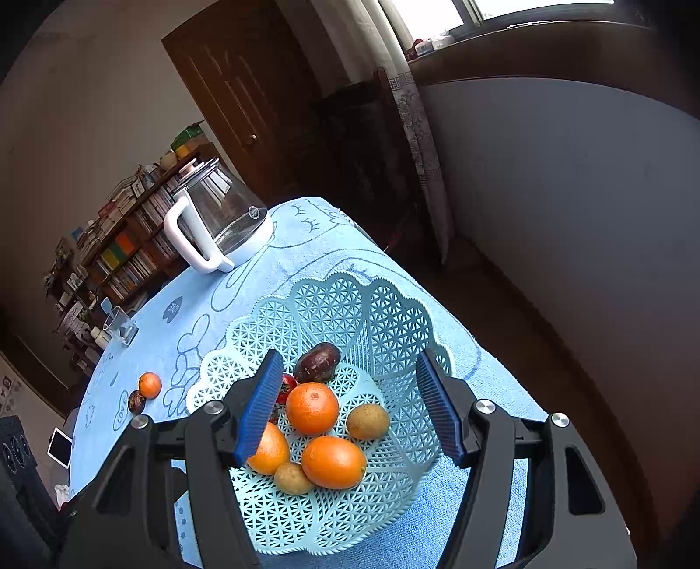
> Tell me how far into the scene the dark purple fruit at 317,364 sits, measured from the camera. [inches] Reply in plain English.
7.7 inches.
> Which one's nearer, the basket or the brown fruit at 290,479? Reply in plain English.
It looks like the brown fruit is nearer.
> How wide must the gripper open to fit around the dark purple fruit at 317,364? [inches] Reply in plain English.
Maybe 1.1 inches.
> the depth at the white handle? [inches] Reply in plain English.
15.8 inches from the camera.
